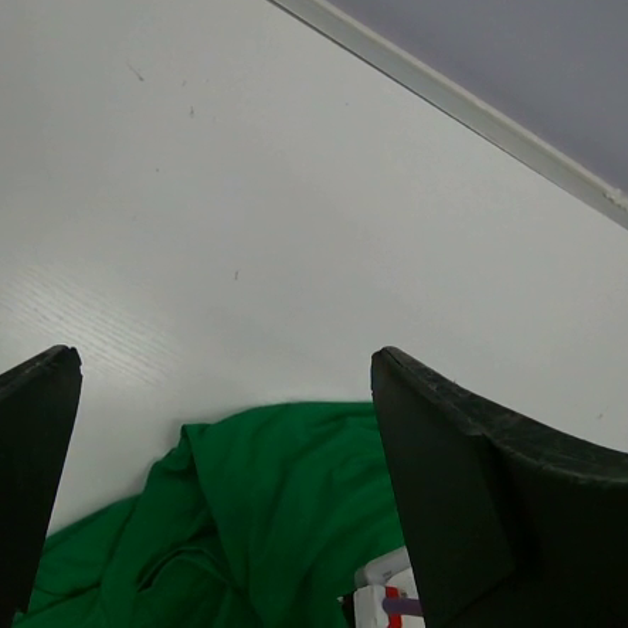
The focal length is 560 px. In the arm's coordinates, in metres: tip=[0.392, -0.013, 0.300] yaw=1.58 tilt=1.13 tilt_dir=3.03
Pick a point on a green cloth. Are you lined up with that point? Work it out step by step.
Green cloth: at (251, 528)
Going straight down, the gripper lands at: (147, 399)
Error right in the image ≈ 0.075 m
Error up in the image ≈ -0.093 m
Image right, in the arm's axes = (cos(yaw), sin(yaw)) = (cos(1.58), sin(1.58)) = (-0.009, 1.000)
Image up, in the arm's axes = (-sin(yaw), cos(yaw)) = (-1.000, -0.009)
Move = error right · image right + error up · image up = 0.075 · (-0.009, 1.000) + (-0.093) · (-1.000, -0.009) = (0.092, 0.076) m
Goal = tip + move = (0.392, -0.013) + (0.092, 0.076) = (0.484, 0.063) m
Length of the move = √(0.092² + 0.076²) = 0.119 m
Lined up (within 0.02 m)? 0.119 ≥ 0.02, so no
